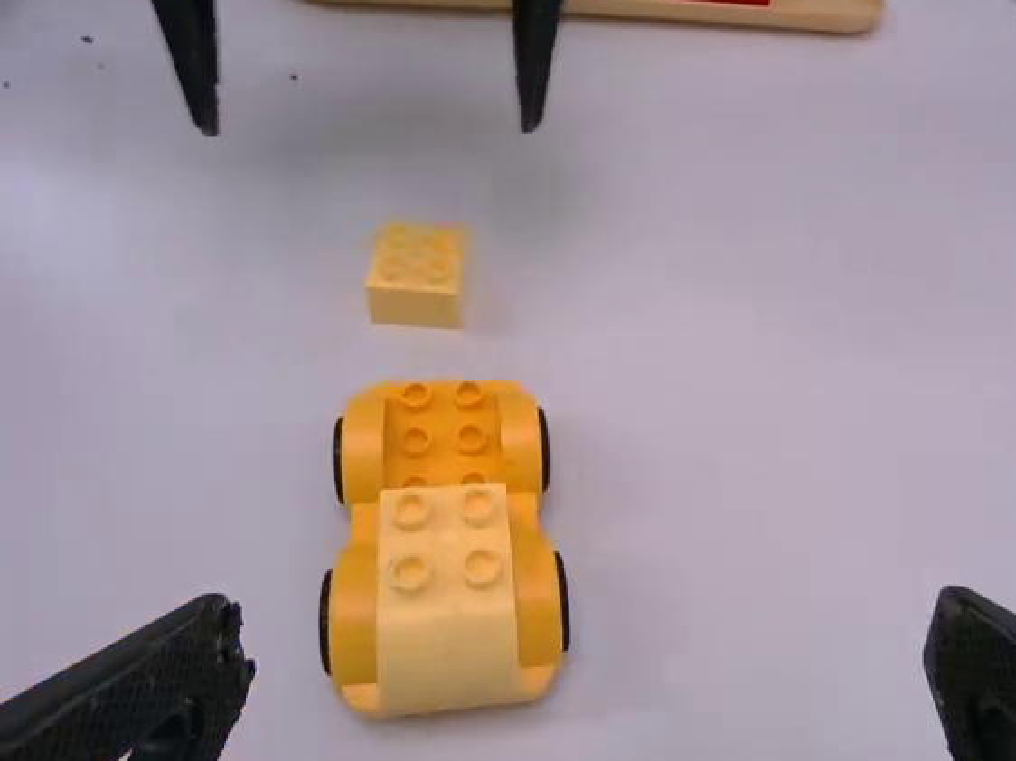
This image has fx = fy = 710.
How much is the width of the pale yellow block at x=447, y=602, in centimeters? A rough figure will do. 3
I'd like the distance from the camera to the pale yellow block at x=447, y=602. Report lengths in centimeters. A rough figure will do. 16
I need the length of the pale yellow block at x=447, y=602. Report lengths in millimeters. 52
